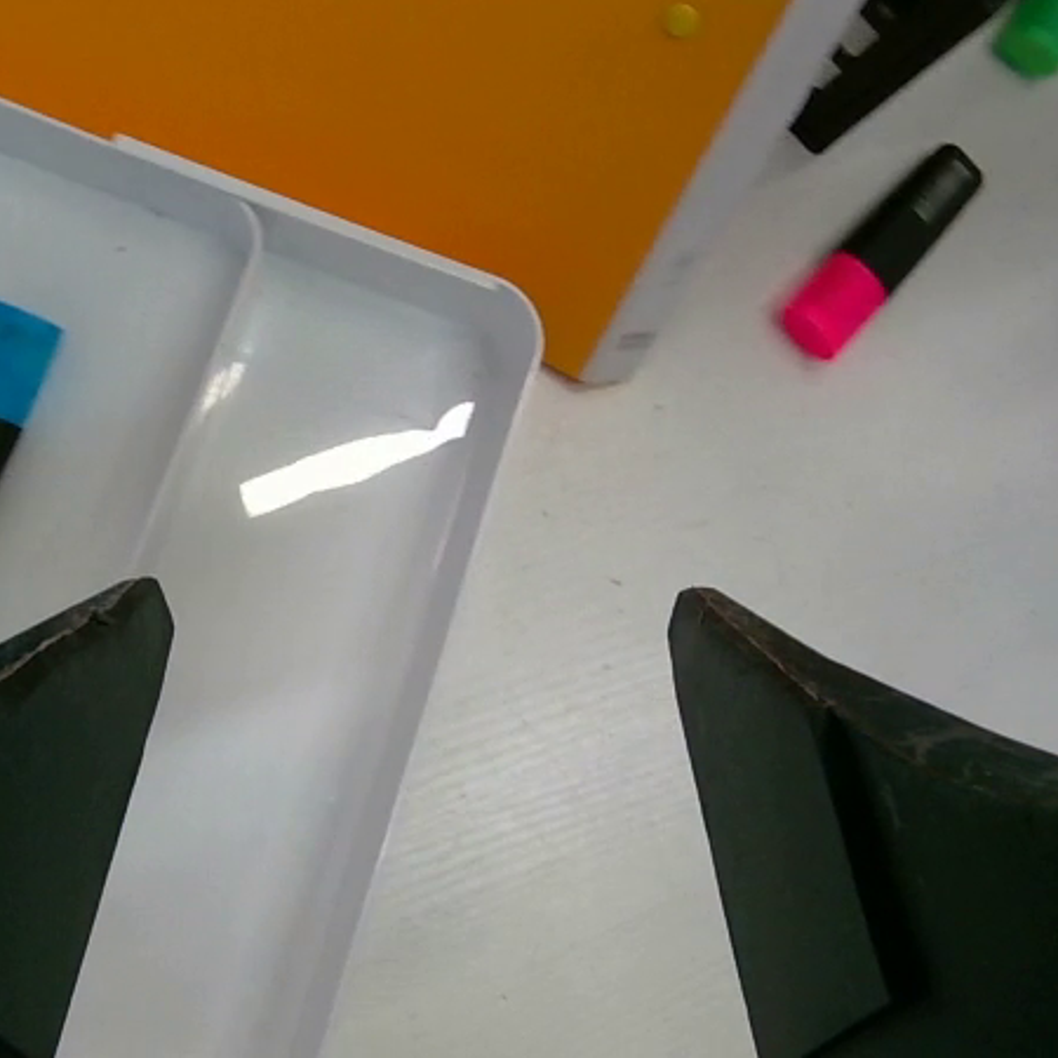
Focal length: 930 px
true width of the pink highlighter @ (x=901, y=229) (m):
0.025
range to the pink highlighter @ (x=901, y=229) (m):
0.339
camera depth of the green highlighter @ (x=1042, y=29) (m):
0.362
